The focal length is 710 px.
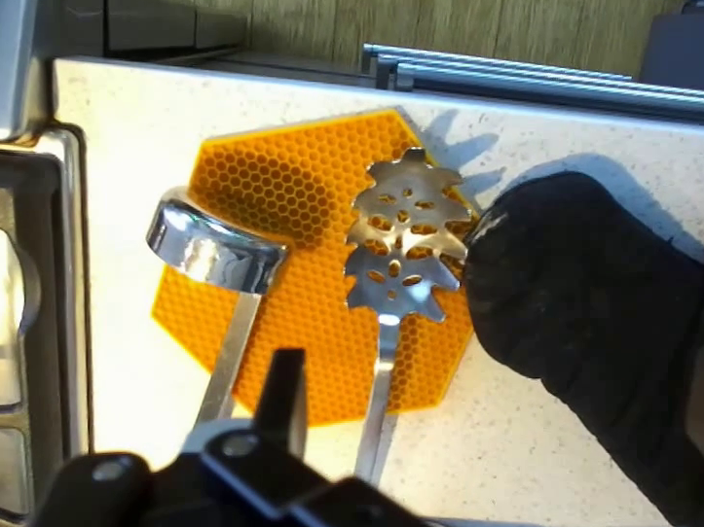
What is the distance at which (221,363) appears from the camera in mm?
386

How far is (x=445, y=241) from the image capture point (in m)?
0.36

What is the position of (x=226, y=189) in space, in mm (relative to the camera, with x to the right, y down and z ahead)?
(-64, -38, 369)

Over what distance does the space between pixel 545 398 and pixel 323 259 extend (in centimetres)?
15.8

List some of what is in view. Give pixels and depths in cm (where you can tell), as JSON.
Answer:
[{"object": "orange honeycomb mat", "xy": [315, 351]}, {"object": "ladle", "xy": [217, 246], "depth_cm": 31.0}, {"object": "toothed slotted server", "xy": [405, 237], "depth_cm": 36.2}, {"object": "black oven mitt", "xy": [590, 296], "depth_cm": 35.4}]

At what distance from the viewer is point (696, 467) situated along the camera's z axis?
36.7 cm

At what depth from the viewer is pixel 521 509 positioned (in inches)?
17.34

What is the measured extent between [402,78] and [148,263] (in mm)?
187

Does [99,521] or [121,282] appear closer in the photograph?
[99,521]

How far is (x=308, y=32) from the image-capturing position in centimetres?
131.5

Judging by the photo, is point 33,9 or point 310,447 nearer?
point 33,9

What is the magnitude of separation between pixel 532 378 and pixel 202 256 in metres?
0.21

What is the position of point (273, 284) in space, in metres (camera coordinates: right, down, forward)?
(-0.037, 0.010, 0.332)

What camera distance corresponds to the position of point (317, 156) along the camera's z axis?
0.37m

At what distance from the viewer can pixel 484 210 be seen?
1.259 ft

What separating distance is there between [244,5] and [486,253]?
1084 mm

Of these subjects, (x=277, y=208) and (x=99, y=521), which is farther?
(x=277, y=208)

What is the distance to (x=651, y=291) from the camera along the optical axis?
359 mm
